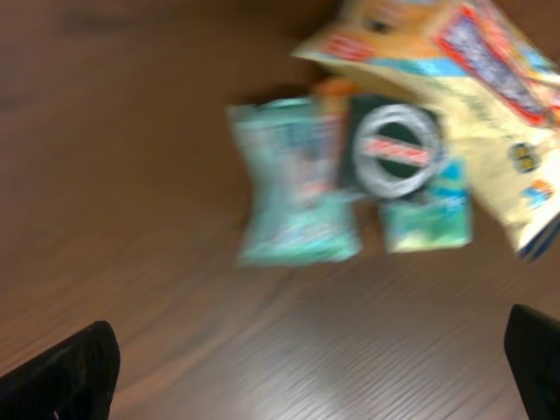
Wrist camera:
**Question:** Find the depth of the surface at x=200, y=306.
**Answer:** 30.5 cm

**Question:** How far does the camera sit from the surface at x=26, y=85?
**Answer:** 30.4 cm

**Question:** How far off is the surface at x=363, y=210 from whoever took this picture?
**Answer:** 29.4 cm

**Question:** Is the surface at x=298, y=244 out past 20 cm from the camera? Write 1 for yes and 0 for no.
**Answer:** 1

